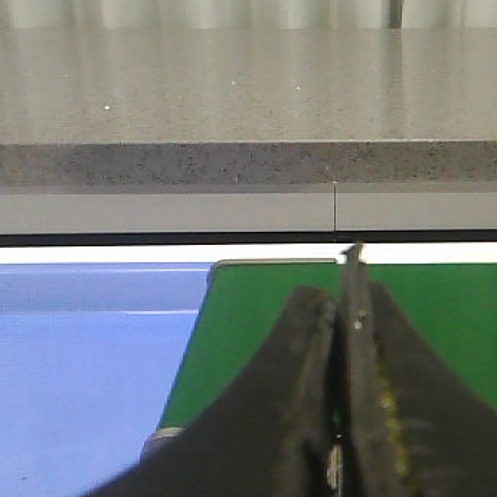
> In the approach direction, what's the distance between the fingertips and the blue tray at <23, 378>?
0.271 meters
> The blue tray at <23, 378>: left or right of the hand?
left
